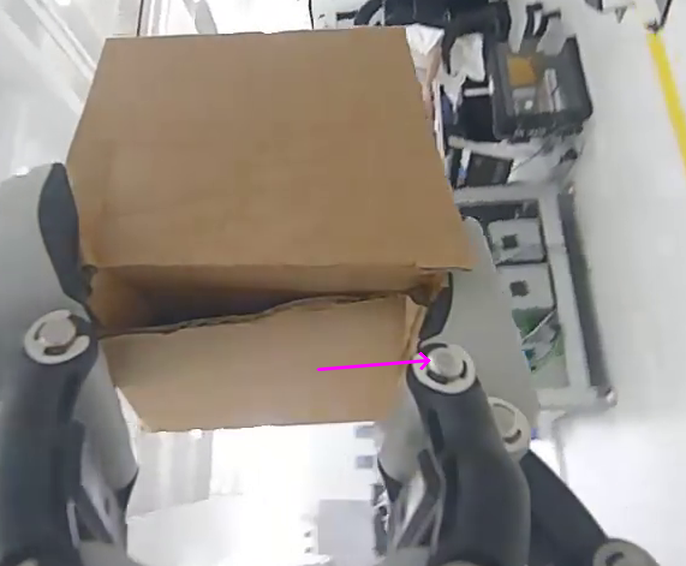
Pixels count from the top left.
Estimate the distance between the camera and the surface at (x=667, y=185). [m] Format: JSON {"answer_m": 2.36}
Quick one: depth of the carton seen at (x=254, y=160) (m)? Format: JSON {"answer_m": 0.12}
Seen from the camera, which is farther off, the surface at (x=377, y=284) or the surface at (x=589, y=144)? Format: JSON {"answer": "surface at (x=589, y=144)"}
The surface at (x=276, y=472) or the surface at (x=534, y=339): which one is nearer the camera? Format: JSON {"answer": "surface at (x=534, y=339)"}
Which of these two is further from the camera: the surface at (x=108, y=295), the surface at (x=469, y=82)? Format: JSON {"answer": "surface at (x=469, y=82)"}
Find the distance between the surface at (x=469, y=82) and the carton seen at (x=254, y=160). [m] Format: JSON {"answer_m": 3.58}
